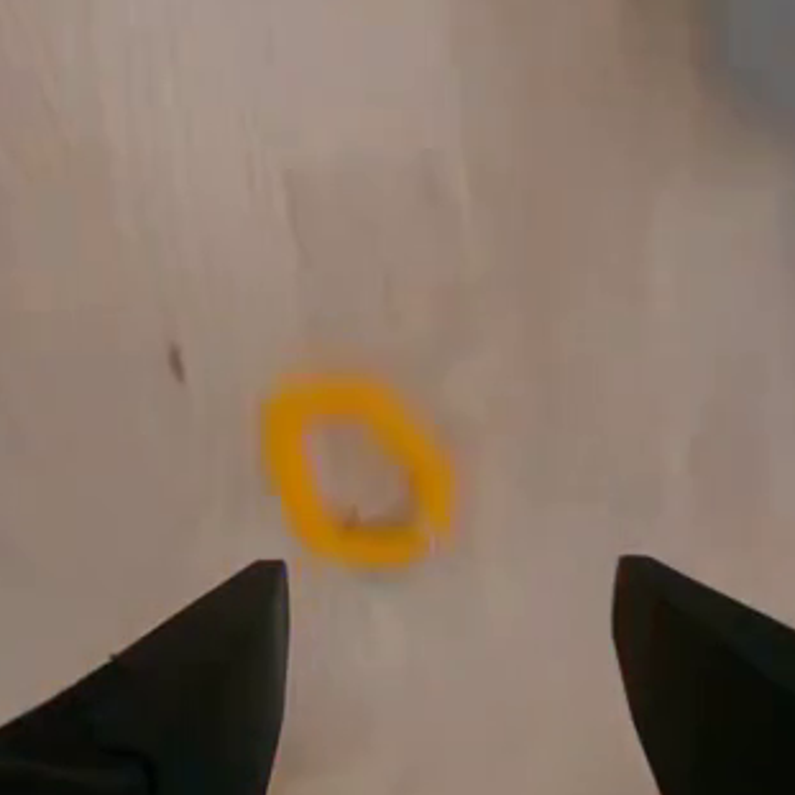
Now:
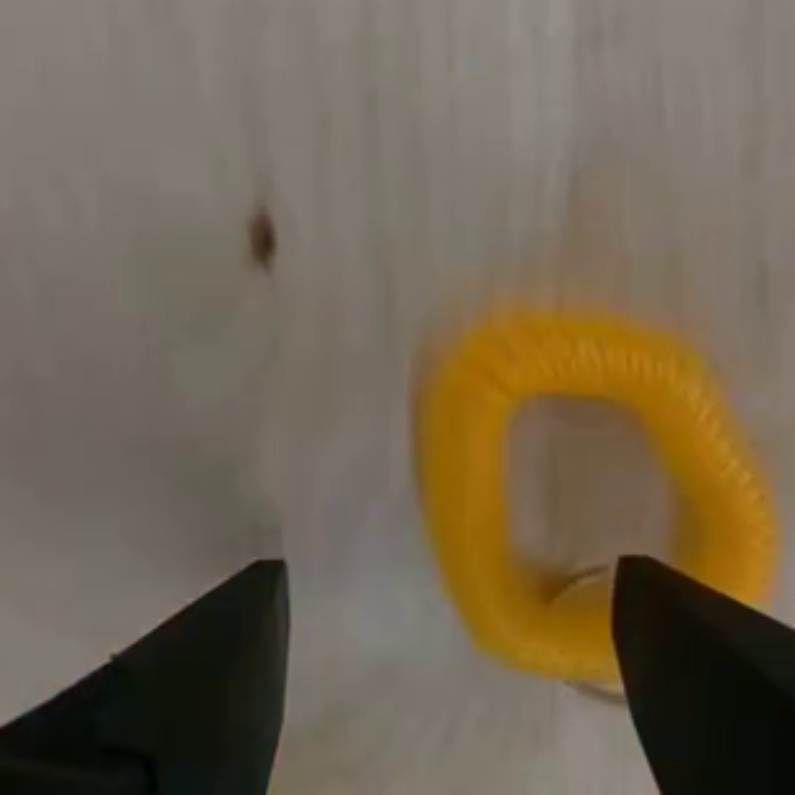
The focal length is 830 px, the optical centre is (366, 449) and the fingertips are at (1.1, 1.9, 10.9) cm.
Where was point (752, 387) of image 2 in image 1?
[424, 409]
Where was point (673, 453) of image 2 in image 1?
[389, 442]
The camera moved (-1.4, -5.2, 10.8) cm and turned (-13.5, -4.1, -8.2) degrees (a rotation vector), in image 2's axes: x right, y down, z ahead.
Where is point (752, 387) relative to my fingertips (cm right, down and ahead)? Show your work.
Match in image 1: (424, 409)
Lens distortion: small
Corrected for the turn = (424, 409) rotated by (13.5, 4.1, 8.2) degrees = (507, 220)
Parallax in x = 507 - 752 = -245 px
Pixels from centre = 507 - 366 = 141 px
Depth = (focal length · move right - pixels from centre · move ahead) / parallax = (830 · (-1.4) - 141 · 10.8) / (-245) = (-1162 - 1522.8) / (-245) = -2684.8 / (-245) = 11.0 cm
Right of the camera = (x - centre x) · depth / focal length = (752 - 366) · 11.0 / 830 = 5.1 cm
Down from the camera = (y - centre y) · depth / focal length = (387 - 449) · 11.0 / 830 = -0.8 cm
Offset = (right, down, depth) - fingertips = (5.1, -0.8, 11.0) - (1.1, 1.9, 10.9) = (4.0, -2.7, 0.1) cm
Would closing now pinch that exact spot? no
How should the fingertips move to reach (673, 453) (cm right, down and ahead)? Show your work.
Match in image 1: (389, 442)
Lens distortion: small
Corrected for the turn = (389, 442) rotated by (13.5, 4.1, 8.2) degrees = (465, 250)
Parallax in x = 465 - 673 = -208 px
Pixels from centre = 465 - 366 = 99 px
Depth = (focal length · move right - pixels from centre · move ahead) / parallax = (830 · (-1.4) - 99 · 10.8) / (-208) = (-1162 - 1069.2) / (-208) = -2231.2 / (-208) = 10.7 cm
Right of the camera = (x - centre x) · depth / focal length = (673 - 366) · 10.7 / 830 = 4.0 cm
Down from the camera = (y - centre y) · depth / focal length = (453 - 449) · 10.7 / 830 = 0.1 cm
Offset = (right, down, depth) - fingertips = (4.0, 0.1, 10.7) - (1.1, 1.9, 10.9) = (2.9, -1.8, -0.2) cm
Would closing now pinch that exact spot? maybe
